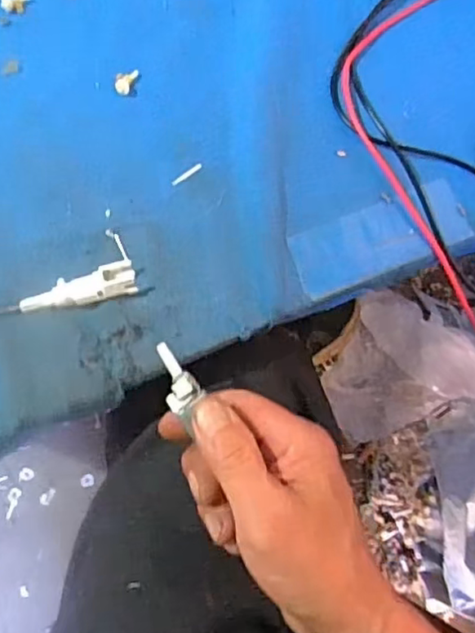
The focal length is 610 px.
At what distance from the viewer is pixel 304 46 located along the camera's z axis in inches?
15.78

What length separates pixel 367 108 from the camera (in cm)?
39.3

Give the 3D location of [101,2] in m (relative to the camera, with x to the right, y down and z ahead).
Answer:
(-0.093, -0.216, 0.400)

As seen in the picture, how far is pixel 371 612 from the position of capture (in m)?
0.29

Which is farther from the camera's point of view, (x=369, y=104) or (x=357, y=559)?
(x=369, y=104)

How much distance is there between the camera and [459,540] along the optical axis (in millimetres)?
863

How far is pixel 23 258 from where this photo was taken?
14.08 inches

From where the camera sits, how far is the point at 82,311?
35.2cm

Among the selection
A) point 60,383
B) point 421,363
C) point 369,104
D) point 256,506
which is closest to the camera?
point 256,506

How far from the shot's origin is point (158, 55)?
0.40 metres

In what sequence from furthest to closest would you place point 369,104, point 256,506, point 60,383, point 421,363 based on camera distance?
point 421,363 → point 369,104 → point 60,383 → point 256,506

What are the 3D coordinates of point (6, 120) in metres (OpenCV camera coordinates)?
(-0.148, -0.125, 0.376)

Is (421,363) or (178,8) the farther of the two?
(421,363)

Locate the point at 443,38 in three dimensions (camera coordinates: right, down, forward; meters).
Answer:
(0.142, -0.192, 0.415)

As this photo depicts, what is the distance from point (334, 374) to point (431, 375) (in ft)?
0.47

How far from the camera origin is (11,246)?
1.179ft

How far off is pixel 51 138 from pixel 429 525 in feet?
2.66

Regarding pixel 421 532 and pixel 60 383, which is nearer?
pixel 60 383

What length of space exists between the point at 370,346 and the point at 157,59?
0.66m

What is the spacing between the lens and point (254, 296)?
0.36 meters

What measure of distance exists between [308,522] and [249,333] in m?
0.11

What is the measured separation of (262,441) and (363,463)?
2.294ft

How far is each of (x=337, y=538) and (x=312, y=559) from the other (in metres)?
0.01
